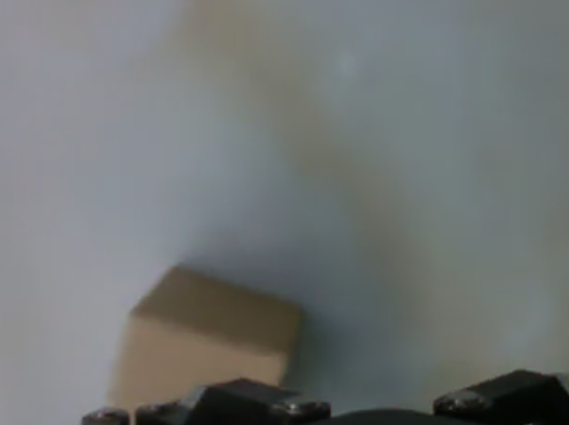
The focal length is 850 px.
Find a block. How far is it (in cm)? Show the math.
Position in the image: (212, 331)
Opposite edges: (125, 331), (285, 371)
Span in the image = √((285 − 125)² + (371 − 331)²) = 165 px
True span ≈ 5.8 cm
Depth = focal length × true span / span in the image = 850 × 5.8 / 165 = 29.9 cm
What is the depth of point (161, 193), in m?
0.35
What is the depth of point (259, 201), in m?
0.35
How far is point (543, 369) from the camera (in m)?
0.37
